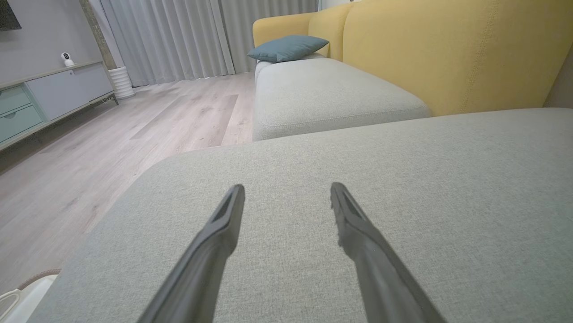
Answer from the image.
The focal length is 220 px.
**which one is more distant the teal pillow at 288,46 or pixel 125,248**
teal pillow at 288,46

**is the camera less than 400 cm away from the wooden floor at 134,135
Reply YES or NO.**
YES

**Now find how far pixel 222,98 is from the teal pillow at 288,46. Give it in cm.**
98.9

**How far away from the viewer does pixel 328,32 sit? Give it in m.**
1.702

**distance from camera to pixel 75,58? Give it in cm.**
233.6

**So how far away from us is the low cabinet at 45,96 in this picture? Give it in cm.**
166.1

